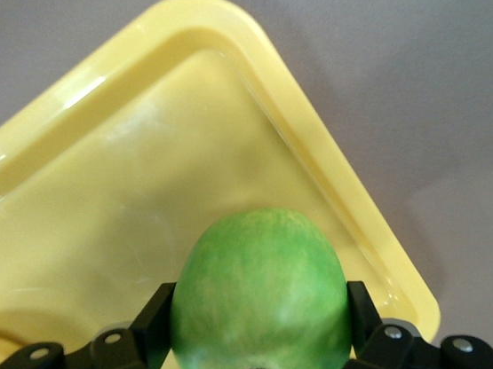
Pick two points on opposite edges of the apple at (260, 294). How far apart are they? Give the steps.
True size ≈ 6.9 cm
Opposite edges: (173, 294), (346, 294)
Size in the image = 346 − 173 = 173 px
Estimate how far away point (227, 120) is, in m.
0.200
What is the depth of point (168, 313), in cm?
13.7
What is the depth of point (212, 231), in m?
0.155
